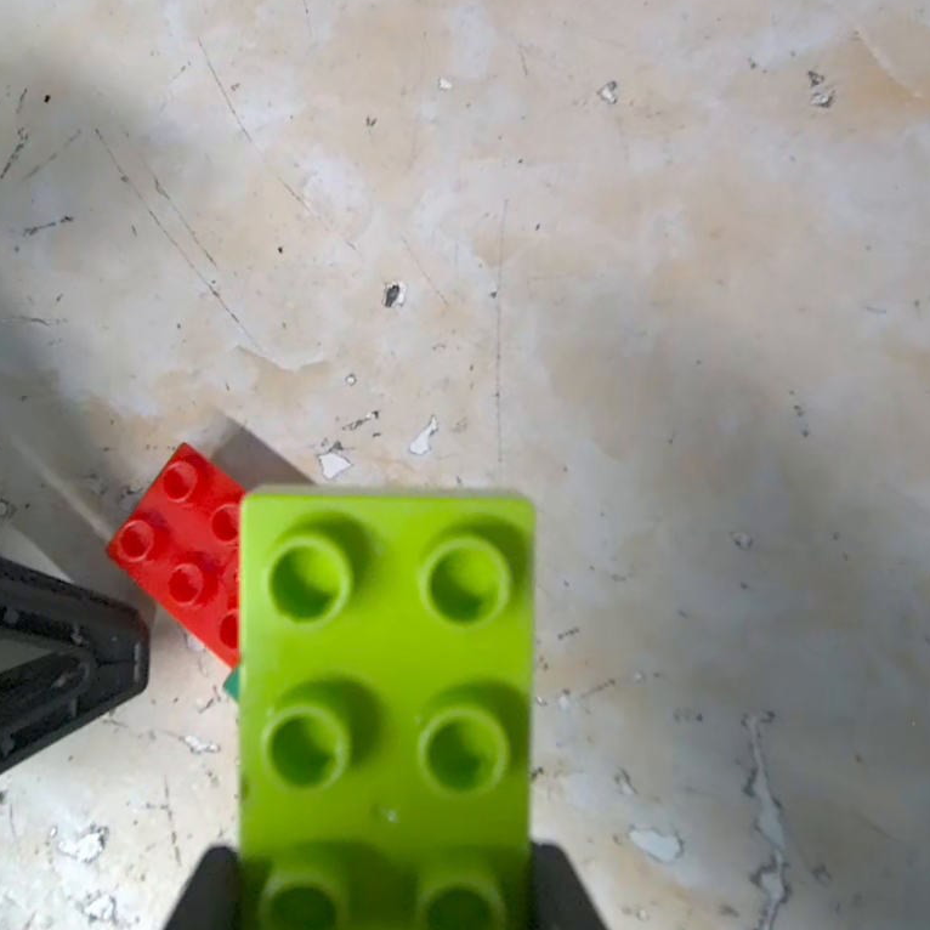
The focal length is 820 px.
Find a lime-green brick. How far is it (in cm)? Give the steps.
Pixel: (383, 583)
Opposite edges: (242, 807), (527, 811)
Size in the image = √((527 − 242)² + (811 − 807)²) = 285 px
Actual size ≈ 3.0 cm
Depth = focal length × actual size / size in the image = 820 × 3.0 / 285 = 8.6 cm
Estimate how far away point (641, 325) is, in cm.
20.6
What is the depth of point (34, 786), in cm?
20.3
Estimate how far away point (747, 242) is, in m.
0.21
